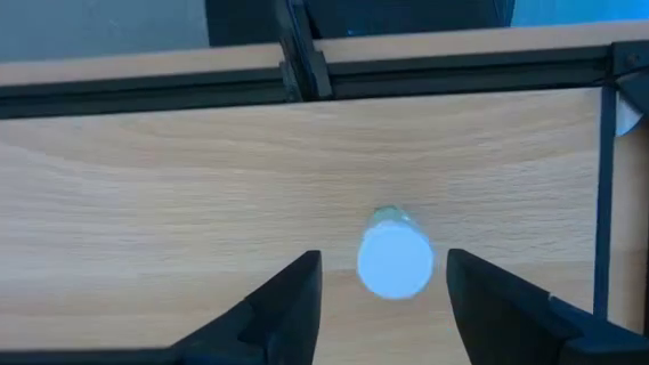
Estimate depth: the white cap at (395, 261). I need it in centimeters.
13

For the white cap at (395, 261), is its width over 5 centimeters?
No

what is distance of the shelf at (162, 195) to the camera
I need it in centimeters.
19

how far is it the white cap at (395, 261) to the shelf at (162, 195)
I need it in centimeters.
13

